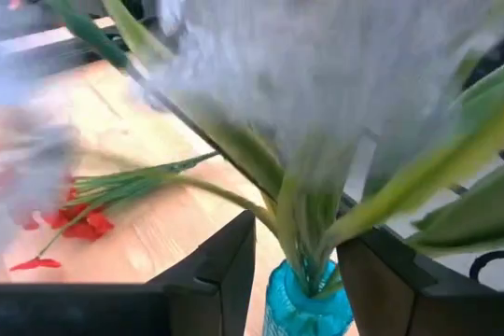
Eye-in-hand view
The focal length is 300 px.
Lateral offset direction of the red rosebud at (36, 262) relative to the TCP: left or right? Pretty sure it's left.
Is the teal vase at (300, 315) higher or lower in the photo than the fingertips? In the photo, the teal vase at (300, 315) appears lower than the fingertips.
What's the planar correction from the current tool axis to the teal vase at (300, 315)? Move the gripper 7 millimeters right and 76 millimeters down.
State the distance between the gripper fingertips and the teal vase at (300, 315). Approximately 82 millimeters.
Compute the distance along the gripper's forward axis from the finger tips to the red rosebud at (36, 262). 135 millimeters ahead.
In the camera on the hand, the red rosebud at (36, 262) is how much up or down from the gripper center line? Approximately 125 millimeters down.
